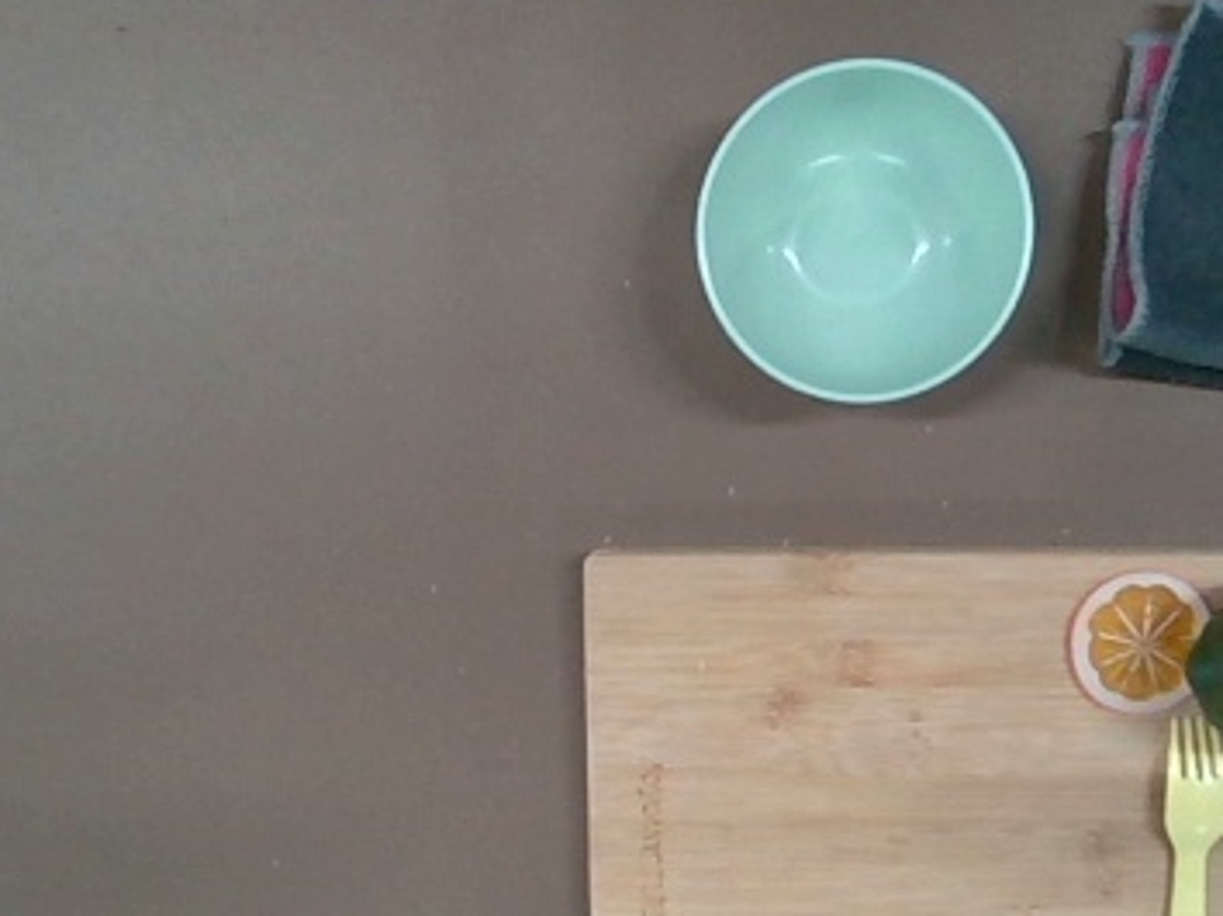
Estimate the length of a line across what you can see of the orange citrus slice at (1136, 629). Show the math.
Actual size: about 5.8 cm
Edges: (1115, 711), (1152, 571)
Size in the image = sqrt((1152 - 1115)^2 + (711 - 571)^2) = 145 px
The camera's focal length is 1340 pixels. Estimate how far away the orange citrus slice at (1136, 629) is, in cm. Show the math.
Depth = focal length * actual size / size in the image = 1340 * 5.8 / 145 = 53.6 cm
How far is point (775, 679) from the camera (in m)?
0.547
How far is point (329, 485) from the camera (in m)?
0.558
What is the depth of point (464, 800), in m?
0.575
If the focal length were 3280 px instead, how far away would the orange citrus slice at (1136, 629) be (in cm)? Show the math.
Depth = focal length * actual size / size in the image = 3280 * 5.8 / 145 = 131.2 cm
